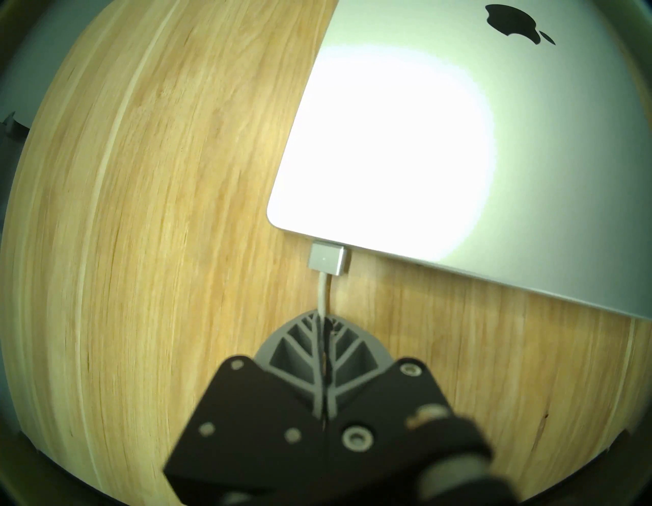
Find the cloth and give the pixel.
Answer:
Not visible
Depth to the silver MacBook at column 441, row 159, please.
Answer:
0.104 m
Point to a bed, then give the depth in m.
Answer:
Not in this picture
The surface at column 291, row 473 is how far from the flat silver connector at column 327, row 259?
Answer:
0.081 m
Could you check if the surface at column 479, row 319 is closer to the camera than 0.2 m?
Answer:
Yes
